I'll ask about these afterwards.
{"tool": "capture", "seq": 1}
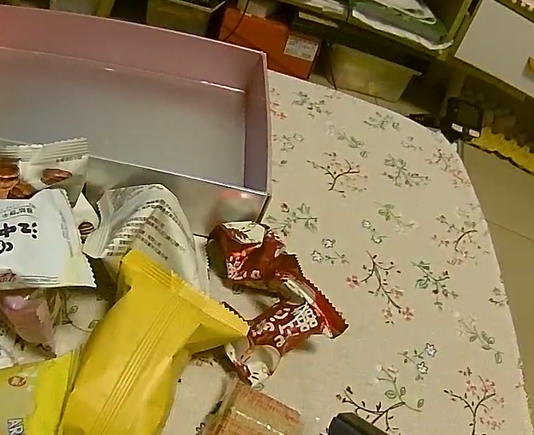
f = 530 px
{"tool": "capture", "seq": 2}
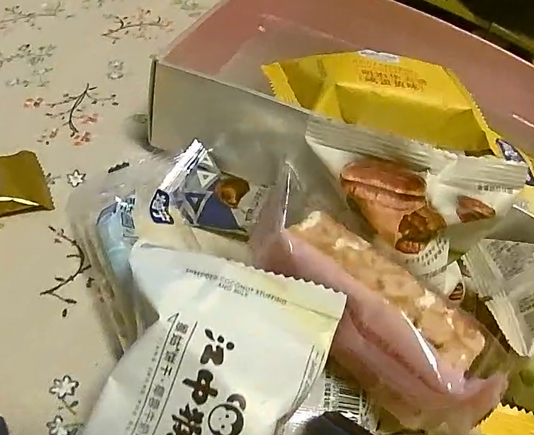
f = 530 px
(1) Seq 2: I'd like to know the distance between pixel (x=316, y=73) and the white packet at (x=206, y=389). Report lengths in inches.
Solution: 7.2 in
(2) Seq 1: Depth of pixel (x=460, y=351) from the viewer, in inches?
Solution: 13.8 in
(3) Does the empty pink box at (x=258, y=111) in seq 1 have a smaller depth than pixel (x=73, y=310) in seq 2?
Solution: nope
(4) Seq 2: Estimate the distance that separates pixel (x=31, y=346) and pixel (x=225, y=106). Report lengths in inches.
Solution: 4.9 in
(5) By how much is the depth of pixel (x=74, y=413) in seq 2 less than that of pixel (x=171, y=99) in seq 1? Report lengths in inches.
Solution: 11.6 in
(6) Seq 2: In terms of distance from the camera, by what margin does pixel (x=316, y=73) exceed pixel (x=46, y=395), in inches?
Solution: 4.2 in
